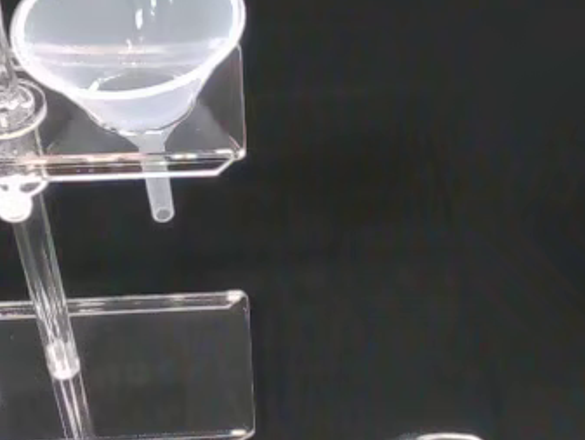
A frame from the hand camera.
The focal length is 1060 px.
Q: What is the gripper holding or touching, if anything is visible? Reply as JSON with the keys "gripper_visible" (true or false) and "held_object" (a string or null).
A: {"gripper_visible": false, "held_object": null}
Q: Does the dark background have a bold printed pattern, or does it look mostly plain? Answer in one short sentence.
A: The dark background looks mostly plain, with no bold printed pattern.
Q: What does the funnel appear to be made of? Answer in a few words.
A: Translucent plastic
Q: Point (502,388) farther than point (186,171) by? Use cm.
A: 14.2
